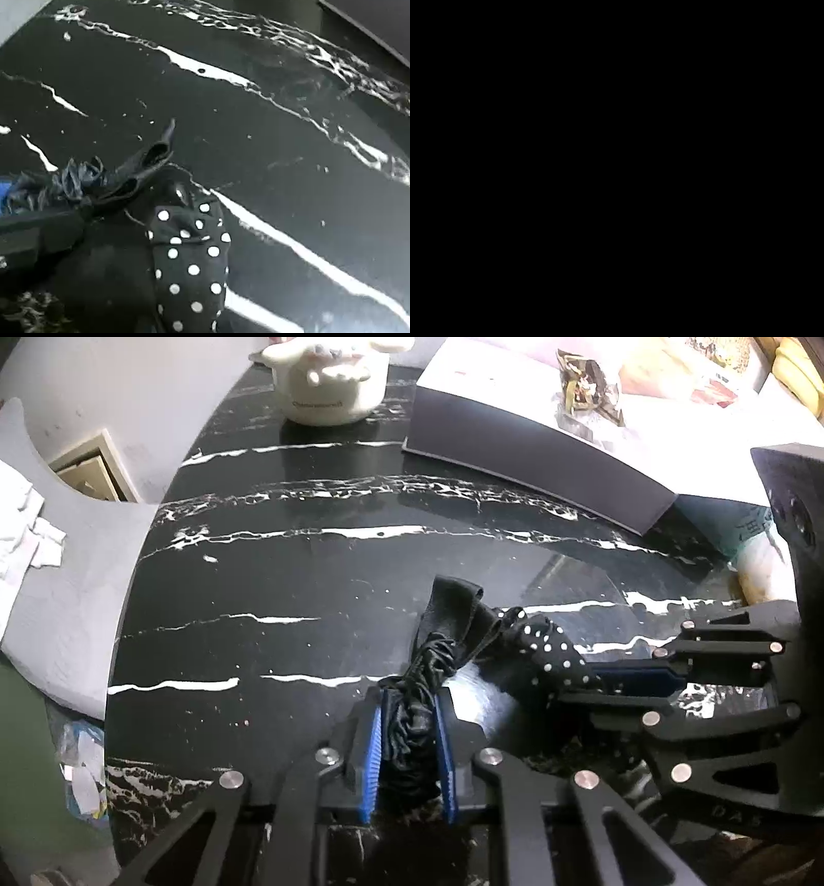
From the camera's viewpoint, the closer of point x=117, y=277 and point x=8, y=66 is point x=117, y=277.
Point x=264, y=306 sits 13.5 cm from the camera.
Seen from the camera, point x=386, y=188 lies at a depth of 15.2 cm.
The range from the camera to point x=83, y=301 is 14.5 cm.
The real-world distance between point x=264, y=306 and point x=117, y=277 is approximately 6.0 cm.
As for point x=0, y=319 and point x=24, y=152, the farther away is point x=24, y=152.
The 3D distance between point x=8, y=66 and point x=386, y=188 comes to 24.4 cm.
